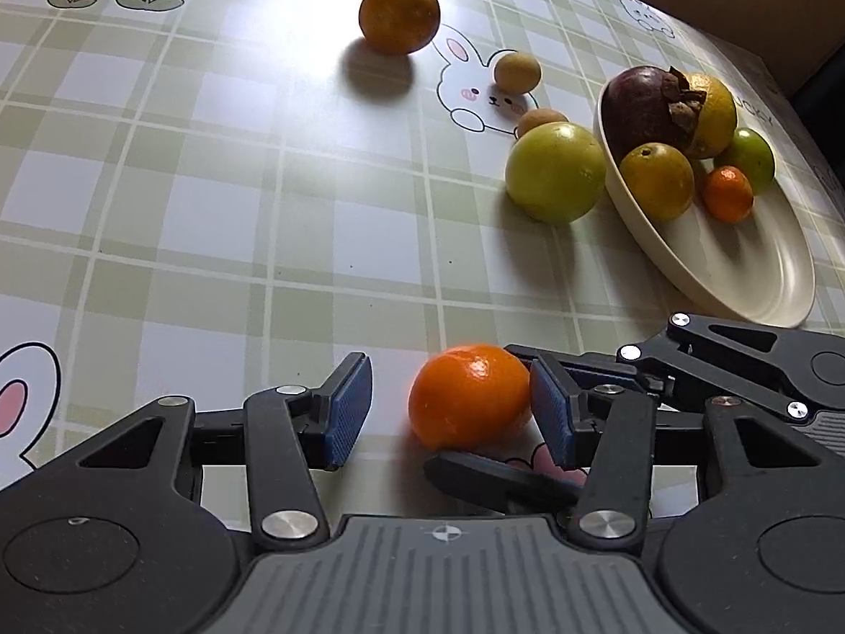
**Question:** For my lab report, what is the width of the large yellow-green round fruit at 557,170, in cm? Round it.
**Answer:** 5 centimeters

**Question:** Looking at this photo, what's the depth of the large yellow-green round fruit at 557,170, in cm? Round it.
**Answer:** 23 centimeters

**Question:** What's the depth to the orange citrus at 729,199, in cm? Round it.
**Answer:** 31 centimeters

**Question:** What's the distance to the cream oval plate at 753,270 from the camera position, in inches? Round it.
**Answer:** 12 inches

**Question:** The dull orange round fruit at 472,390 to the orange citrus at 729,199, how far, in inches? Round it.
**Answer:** 9 inches

